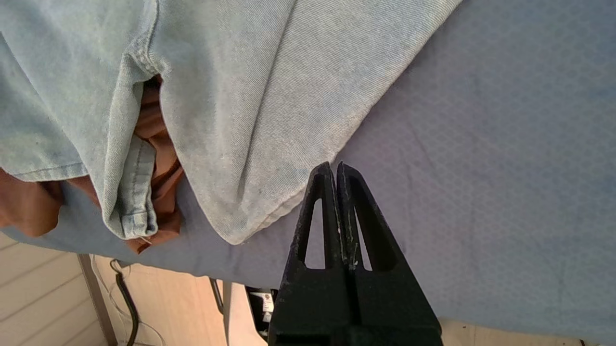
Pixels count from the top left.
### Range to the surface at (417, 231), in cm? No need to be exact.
28 centimetres, roughly.

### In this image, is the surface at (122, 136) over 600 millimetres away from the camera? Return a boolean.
false

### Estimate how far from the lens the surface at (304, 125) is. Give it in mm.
It's about 265 millimetres away.

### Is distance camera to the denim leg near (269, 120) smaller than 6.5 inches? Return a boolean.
false

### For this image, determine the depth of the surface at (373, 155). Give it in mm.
About 274 millimetres.

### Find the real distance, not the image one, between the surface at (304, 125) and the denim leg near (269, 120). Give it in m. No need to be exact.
That's roughly 0.03 metres.

